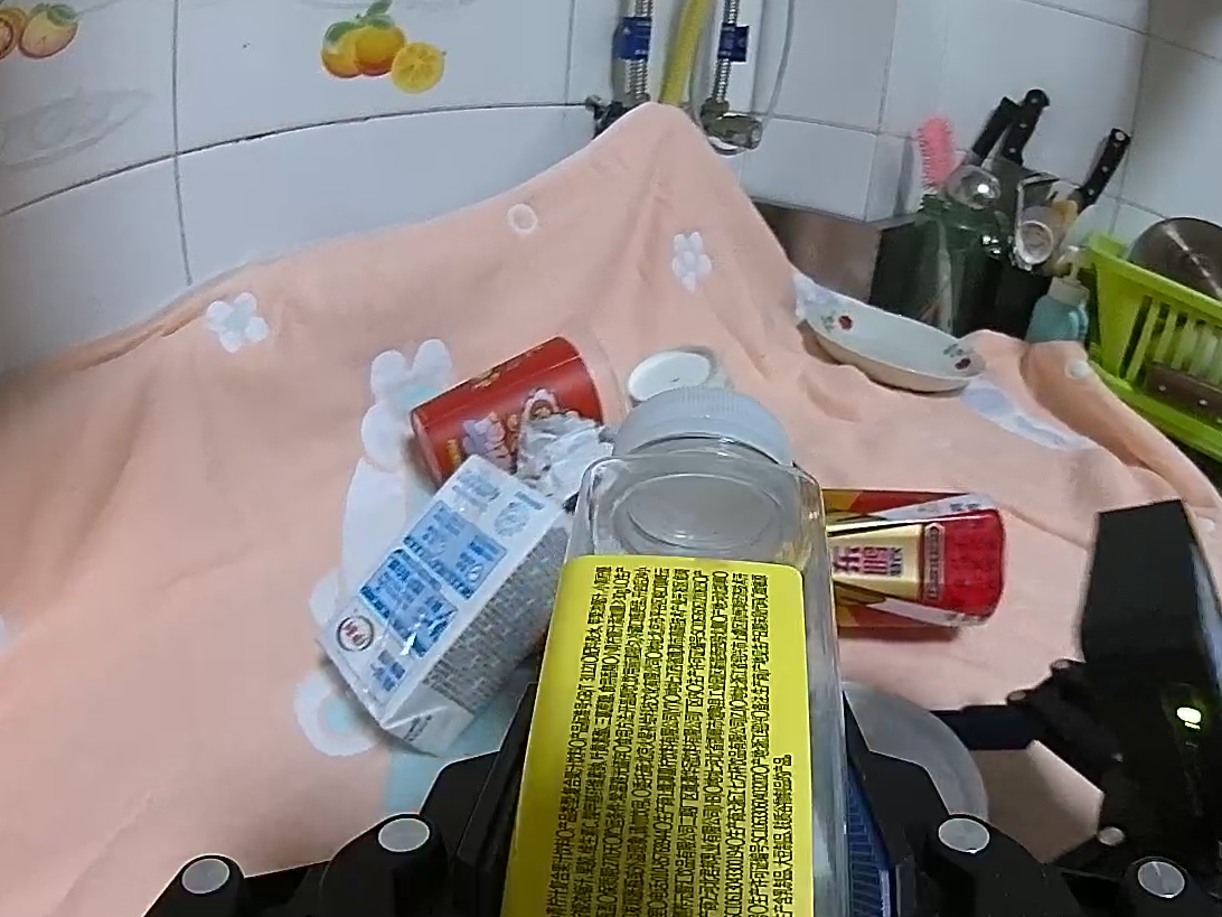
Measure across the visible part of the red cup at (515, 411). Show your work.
Actual size ≈ 10.9 cm
Endpoints: (423, 458), (590, 375)
Size in pixels = √((590 - 423)² + (458 - 375)²) = 186 px
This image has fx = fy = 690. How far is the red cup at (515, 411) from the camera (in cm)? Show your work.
Depth = focal length × actual size / size in pixels = 690 × 10.9 / 186 = 40.4 cm
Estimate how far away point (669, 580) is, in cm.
9.9
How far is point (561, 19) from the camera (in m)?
0.436
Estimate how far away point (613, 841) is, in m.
0.074
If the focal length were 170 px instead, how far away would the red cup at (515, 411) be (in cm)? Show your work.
Depth = focal length × actual size / size in pixels = 170 × 10.9 / 186 = 10.0 cm
